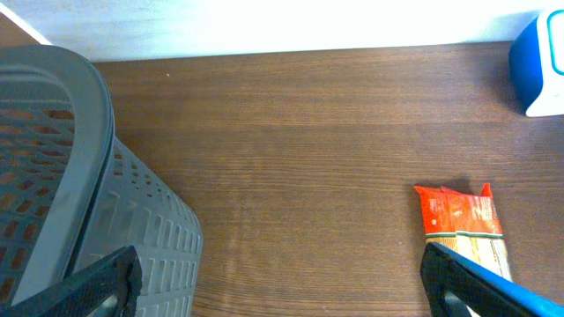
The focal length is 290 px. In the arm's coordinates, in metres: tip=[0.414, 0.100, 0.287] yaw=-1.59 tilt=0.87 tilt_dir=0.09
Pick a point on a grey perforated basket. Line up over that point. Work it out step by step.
Grey perforated basket: at (89, 203)
Spot straight below the gripper: (311, 277)
Error right in the picture ≈ -0.099 m
Error up in the picture ≈ 0.028 m
Picture right, in the arm's axes = (cos(yaw), sin(yaw)) = (cos(-1.59), sin(-1.59)) = (-0.019, -1.000)
Picture up, in the arm's axes = (-sin(yaw), cos(yaw)) = (1.000, -0.019)
Move = error right · picture right + error up · picture up = -0.099 · (-0.019, -1.000) + 0.028 · (1.000, -0.019) = (0.030, 0.098) m
New position = tip + move = (0.414, 0.100) + (0.030, 0.098) = (0.444, 0.198) m
Length of the move = √(0.030² + 0.098²) = 0.102 m
Already lined up (within 0.02 m)? 0.102 ≥ 0.02, so no
